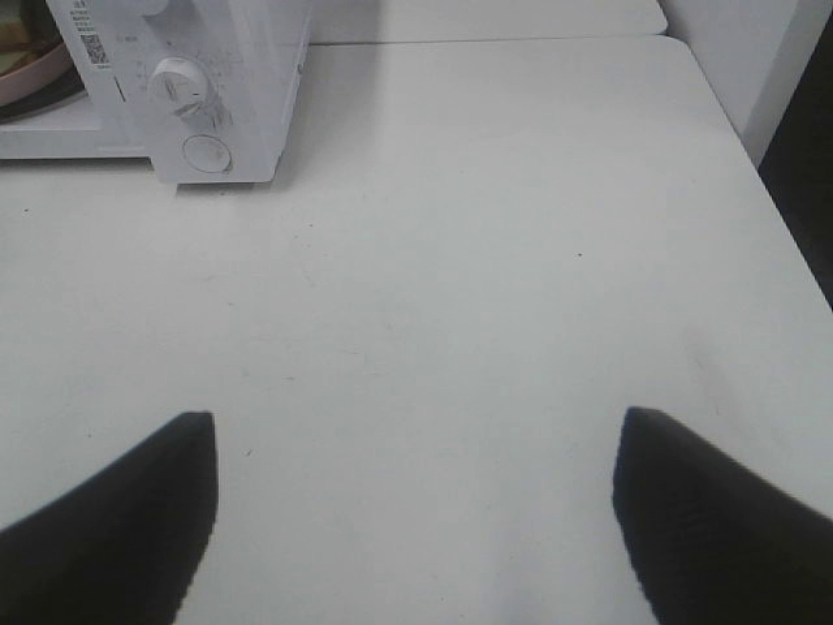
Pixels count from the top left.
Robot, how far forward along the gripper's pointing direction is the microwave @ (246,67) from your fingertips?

around 15 in

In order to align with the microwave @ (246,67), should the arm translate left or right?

left

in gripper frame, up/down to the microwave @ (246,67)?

up 2 in

